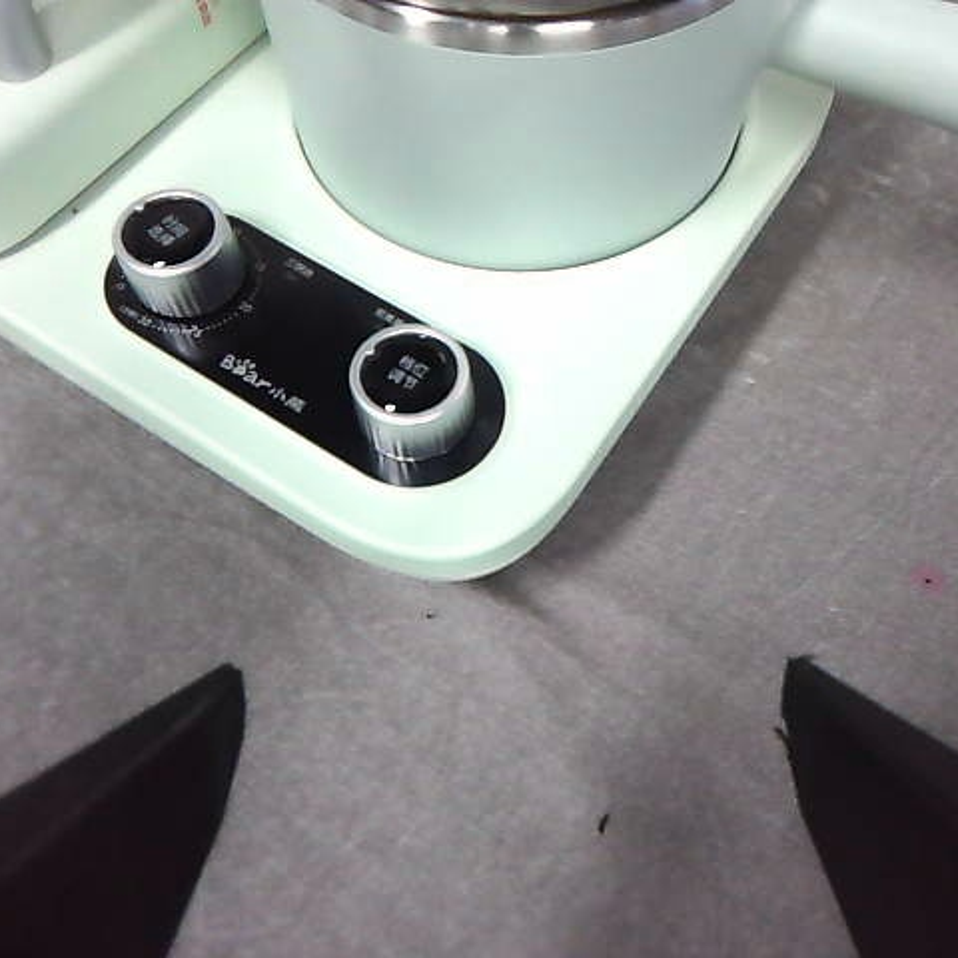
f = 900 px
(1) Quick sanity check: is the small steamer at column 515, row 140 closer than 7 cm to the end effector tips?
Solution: No.
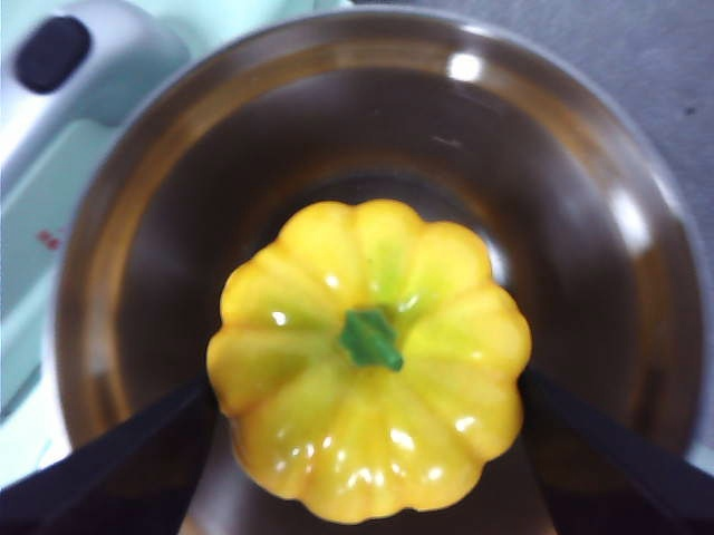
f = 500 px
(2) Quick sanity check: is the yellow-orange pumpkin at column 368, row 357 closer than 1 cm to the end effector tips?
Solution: No.
